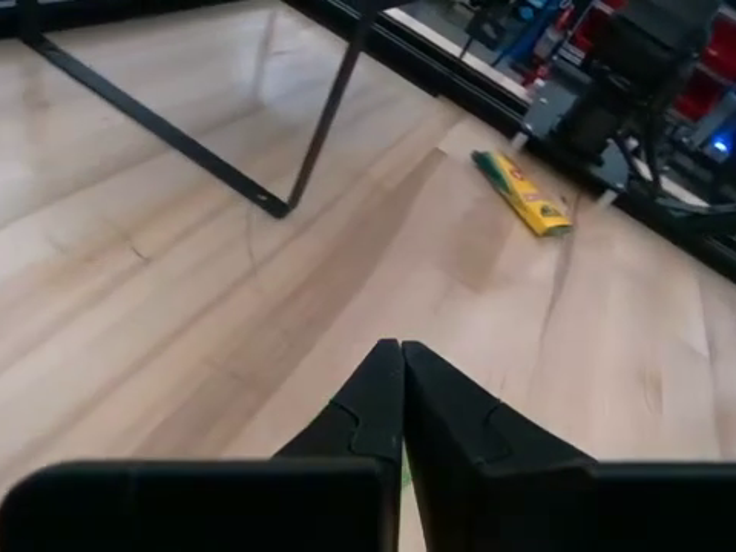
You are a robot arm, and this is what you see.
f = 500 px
1. In this photo, does the spot at column 101, row 468 lie less than 6 cm from the point the shot was taken from? True or false?
true
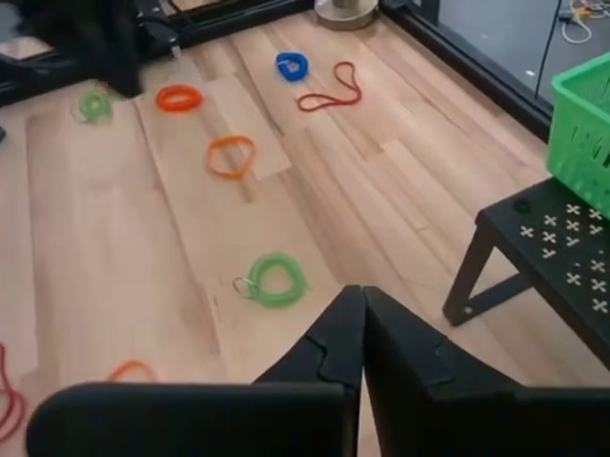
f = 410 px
2. In this photo, does the spot at column 10, row 225 lie less than 70 cm from the point the shot was taken from? True or false?
true
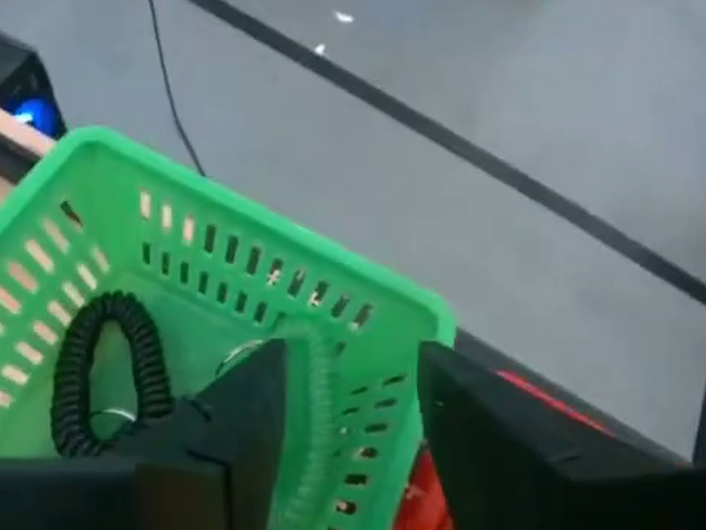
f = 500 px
3. In this photo, does the spot at column 217, row 159 lie less than 230 cm from the point the shot was taken from? True or false?
true
